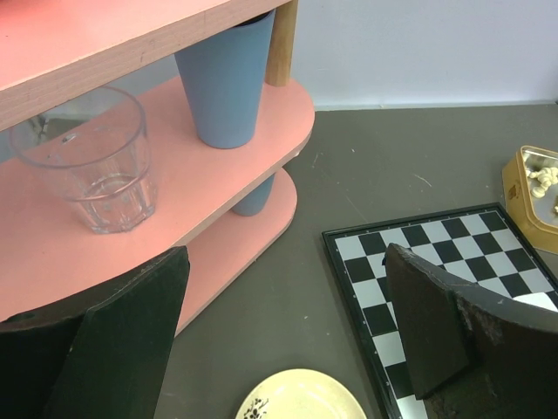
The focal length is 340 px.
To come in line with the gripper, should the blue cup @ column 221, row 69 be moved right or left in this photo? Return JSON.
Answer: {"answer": "right"}
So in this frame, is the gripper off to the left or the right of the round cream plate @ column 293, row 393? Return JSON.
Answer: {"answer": "left"}
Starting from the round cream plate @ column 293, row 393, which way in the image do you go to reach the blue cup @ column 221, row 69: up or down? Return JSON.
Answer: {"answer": "up"}
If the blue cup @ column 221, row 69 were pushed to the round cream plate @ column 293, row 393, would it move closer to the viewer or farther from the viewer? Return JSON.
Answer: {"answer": "farther"}
